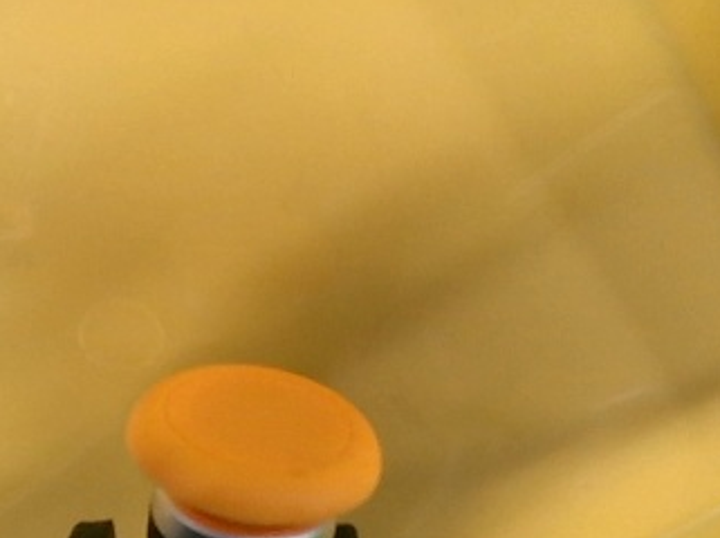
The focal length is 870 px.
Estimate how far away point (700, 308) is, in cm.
16.5
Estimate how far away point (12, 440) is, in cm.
17.5
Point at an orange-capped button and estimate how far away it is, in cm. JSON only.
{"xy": [252, 444], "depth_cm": 12.4}
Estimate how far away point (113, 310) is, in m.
0.162
